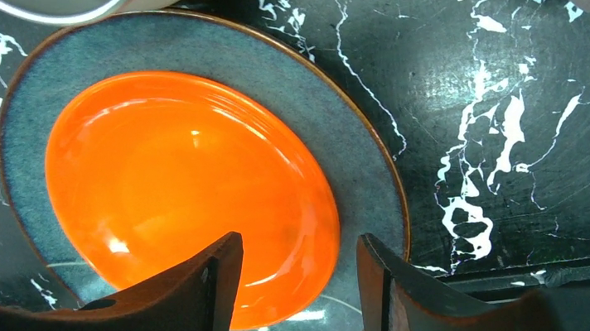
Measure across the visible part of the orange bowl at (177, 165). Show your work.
Real size ≈ 14.7 cm
Edges: (48, 143), (338, 246)
Size in the image = √((338 − 48)² + (246 − 143)²) = 308 px
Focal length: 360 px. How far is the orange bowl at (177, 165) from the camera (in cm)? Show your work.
Distance from the camera = focal length × real size / size in the image = 360 × 14.7 / 308 = 17.2 cm
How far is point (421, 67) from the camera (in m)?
0.164
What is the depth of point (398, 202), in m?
0.158
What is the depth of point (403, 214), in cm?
16.0
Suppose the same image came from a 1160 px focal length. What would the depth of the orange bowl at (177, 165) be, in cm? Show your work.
Distance from the camera = focal length × real size / size in the image = 1160 × 14.7 / 308 = 55.4 cm
